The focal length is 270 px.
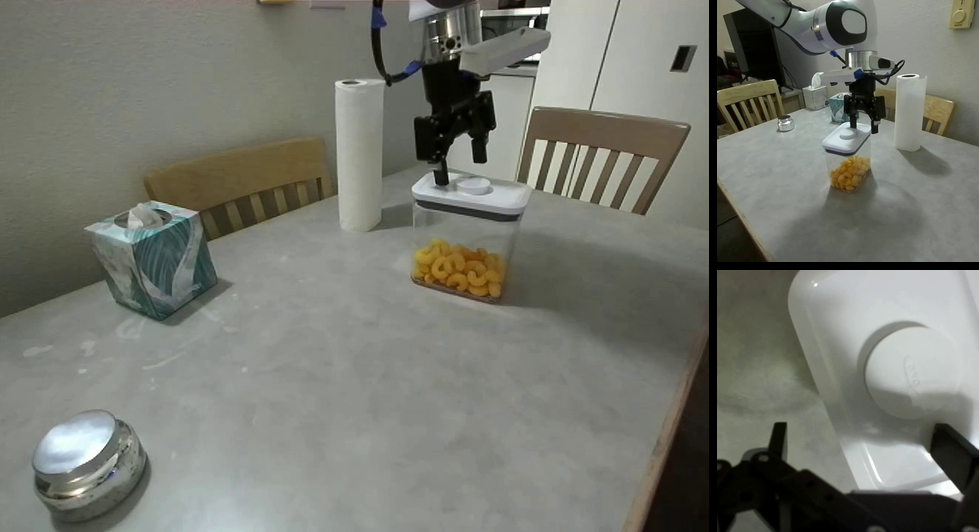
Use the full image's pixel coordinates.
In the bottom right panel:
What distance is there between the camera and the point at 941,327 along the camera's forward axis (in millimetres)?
159

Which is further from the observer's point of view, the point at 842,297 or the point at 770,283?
the point at 770,283

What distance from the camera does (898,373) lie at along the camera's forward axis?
158mm

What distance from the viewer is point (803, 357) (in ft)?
1.050

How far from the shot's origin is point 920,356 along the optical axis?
0.156 meters

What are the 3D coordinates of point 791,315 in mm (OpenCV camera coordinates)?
(-34, -51, 156)

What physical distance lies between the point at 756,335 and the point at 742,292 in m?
0.053

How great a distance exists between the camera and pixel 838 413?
0.166 m

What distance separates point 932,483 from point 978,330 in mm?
95

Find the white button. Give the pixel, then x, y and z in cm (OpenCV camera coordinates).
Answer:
[913,373], at (3.6, -1.5, 15.8)

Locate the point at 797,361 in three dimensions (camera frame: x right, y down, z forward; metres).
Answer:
(-0.061, -0.049, 0.321)

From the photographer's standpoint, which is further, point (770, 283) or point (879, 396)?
point (770, 283)

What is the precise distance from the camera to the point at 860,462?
171 millimetres

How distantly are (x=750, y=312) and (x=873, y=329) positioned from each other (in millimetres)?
214

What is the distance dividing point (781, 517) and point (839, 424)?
0.079m

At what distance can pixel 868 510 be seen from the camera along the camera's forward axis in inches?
3.05

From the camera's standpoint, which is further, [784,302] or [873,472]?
[784,302]

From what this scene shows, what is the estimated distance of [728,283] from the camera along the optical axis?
11.97 inches
